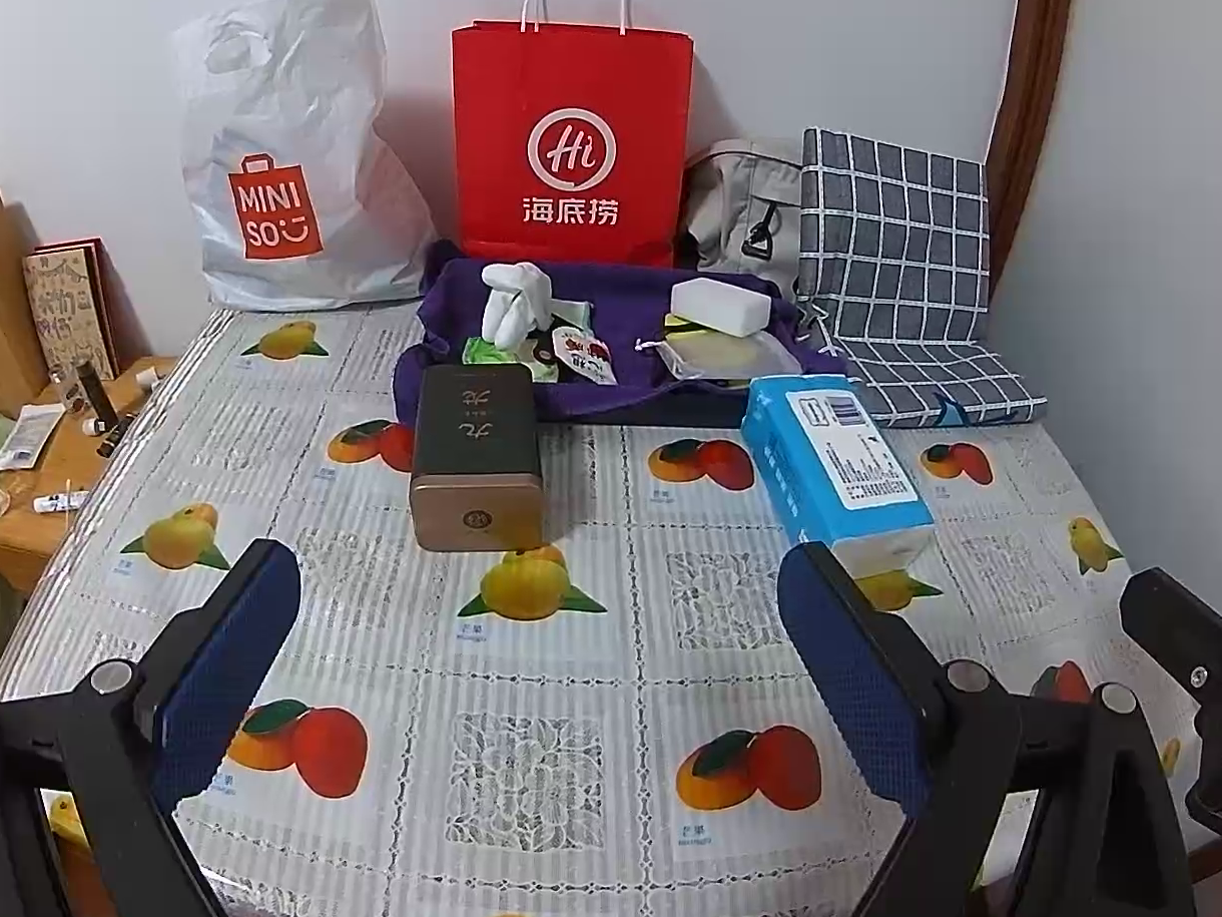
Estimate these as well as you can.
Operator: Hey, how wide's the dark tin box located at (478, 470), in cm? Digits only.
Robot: 7.7
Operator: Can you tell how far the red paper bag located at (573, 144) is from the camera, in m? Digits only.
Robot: 0.565
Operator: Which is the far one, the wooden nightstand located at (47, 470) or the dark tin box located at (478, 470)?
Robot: wooden nightstand
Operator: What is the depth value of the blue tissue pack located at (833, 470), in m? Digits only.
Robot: 0.372
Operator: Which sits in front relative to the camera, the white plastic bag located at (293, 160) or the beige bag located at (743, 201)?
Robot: white plastic bag
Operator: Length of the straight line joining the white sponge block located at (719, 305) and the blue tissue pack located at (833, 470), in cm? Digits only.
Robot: 20.1
